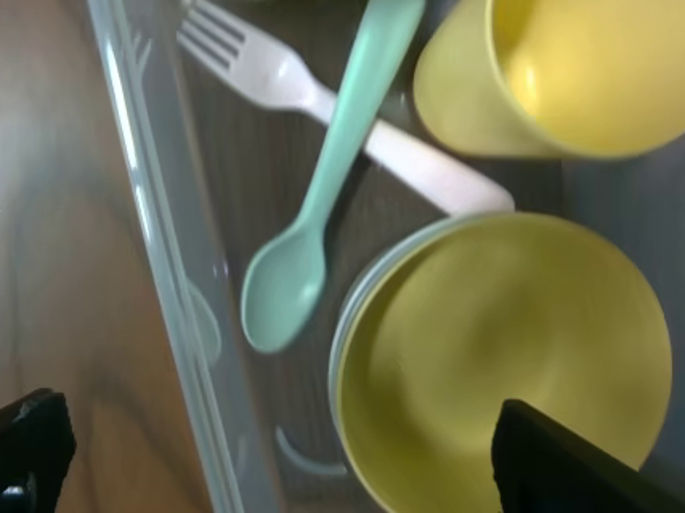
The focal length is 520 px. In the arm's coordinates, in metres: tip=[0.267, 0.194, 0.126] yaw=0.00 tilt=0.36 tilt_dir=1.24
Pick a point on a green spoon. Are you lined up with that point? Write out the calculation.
Green spoon: at (284, 281)
Where the gripper would land: (238, 299)
Gap right in the image ≈ 0.020 m
Gap up in the image ≈ 0.008 m
Image right, in the arm's axes = (cos(yaw), sin(yaw)) = (cos(0.00), sin(0.00)) = (1.000, 0.000)
Image up, in the arm's axes = (-sin(yaw), cos(yaw)) = (0.000, 1.000)
Move = gap right × image right + gap up × image up = 0.020 × (1.000, 0.000) + 0.008 × (0.000, 1.000) = (0.020, 0.008) m
Target = tip + move = (0.267, 0.194) + (0.020, 0.008) = (0.287, 0.202) m
Length of the move = √(0.020² + 0.008²) = 0.022 m
Lined up (within 0.02 m)? 0.022 ≥ 0.02, so no
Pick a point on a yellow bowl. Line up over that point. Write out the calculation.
Yellow bowl: at (501, 311)
Where the gripper would land: (238, 299)
Gap right in the image ≈ 0.110 m
Gap up in the image ≈ -0.003 m
Image right, in the arm's axes = (cos(yaw), sin(yaw)) = (cos(0.00), sin(0.00)) = (1.000, 0.000)
Image up, in the arm's axes = (-sin(yaw), cos(yaw)) = (0.000, 1.000)
Move = gap right × image right + gap up × image up = 0.110 × (1.000, 0.000) + (-0.003) × (0.000, 1.000) = (0.110, -0.003) m
Target = tip + move = (0.267, 0.194) + (0.110, -0.003) = (0.377, 0.191) m
Length of the move = √(0.110² + (-0.003)²) = 0.110 m
Lined up before moving (within 0.02 m)? 0.110 ≥ 0.02, so no
